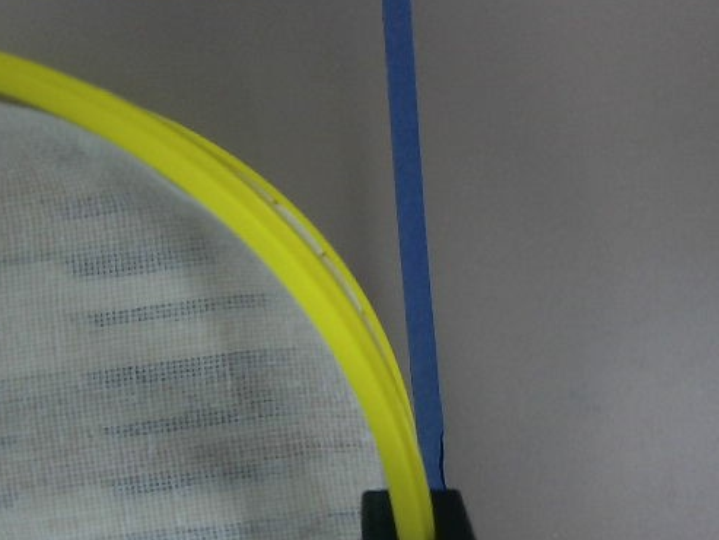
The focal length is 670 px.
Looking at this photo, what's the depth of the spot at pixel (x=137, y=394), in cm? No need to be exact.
17 cm
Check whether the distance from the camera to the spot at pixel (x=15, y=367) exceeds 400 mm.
no
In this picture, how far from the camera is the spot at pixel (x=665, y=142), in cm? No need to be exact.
25 cm
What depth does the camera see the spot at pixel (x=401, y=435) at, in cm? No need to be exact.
13 cm
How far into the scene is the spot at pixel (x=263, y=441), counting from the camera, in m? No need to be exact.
0.17 m
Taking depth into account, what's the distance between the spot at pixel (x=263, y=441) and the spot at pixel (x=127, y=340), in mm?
43 mm
